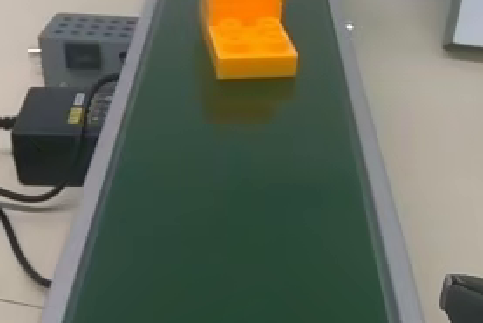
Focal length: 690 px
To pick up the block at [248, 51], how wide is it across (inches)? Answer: 1.5
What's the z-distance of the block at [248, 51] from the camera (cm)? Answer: 29.5
